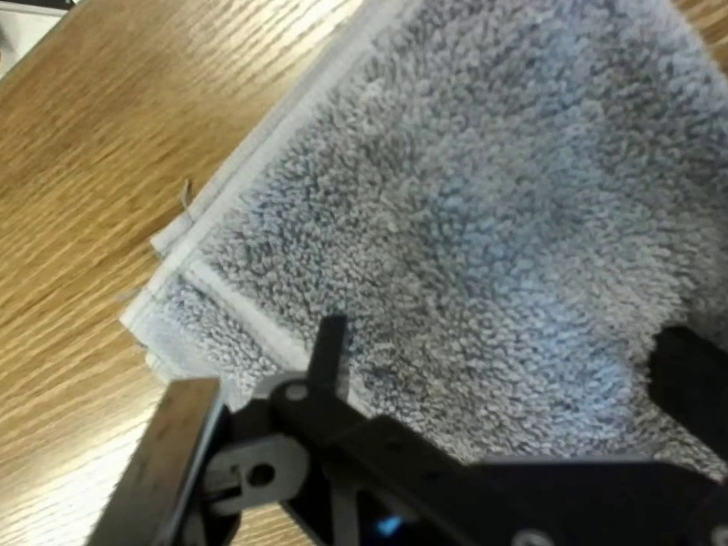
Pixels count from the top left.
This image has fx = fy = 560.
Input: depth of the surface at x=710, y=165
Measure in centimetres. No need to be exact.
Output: Close to 13 cm.
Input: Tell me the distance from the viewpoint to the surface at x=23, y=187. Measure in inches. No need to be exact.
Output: I'd estimate 8 in.
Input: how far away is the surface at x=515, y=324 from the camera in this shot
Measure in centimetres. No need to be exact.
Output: 16 cm, roughly.
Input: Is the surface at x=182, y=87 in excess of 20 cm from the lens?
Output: No.
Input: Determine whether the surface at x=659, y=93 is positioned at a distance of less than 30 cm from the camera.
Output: Yes.
